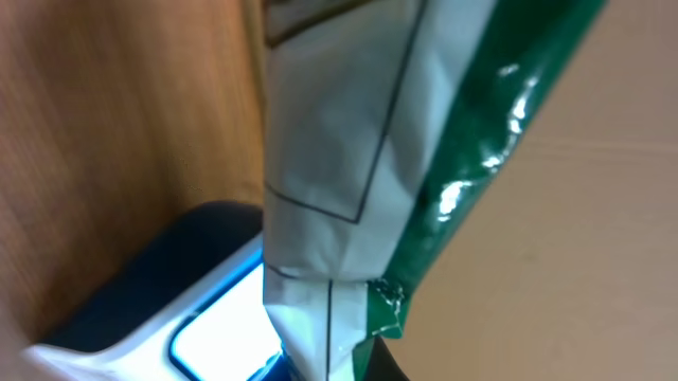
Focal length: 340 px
How far from the camera would you say point column 64, row 239 is (millimeters)? Write numbers in words. Answer: One hundred sixty-seven millimetres.
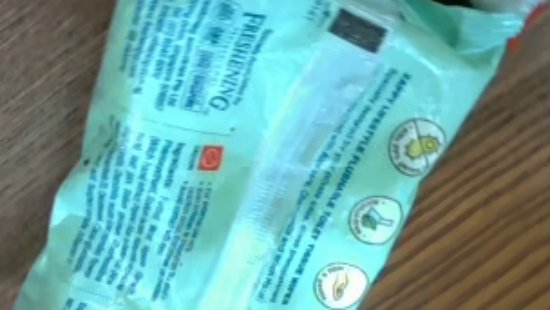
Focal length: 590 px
How far from the camera would you say point column 17, row 136 is (millimeters)? Write numbers in words. Answer: One hundred thirty-seven millimetres.
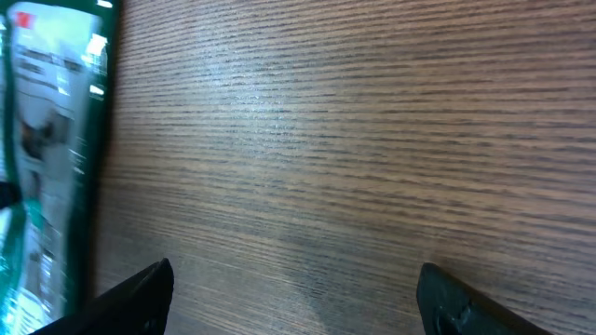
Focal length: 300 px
How far from the camera would you say point column 99, row 90 is (millimeters)? Write numbers in words. Answer: One hundred sixty-one millimetres.
